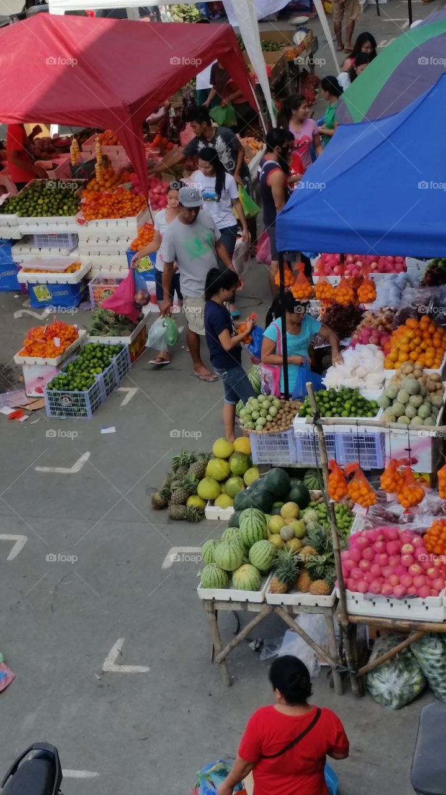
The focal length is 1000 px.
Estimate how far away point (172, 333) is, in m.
9.562
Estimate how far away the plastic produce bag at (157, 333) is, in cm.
965.6
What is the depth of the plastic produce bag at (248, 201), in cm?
1076.6
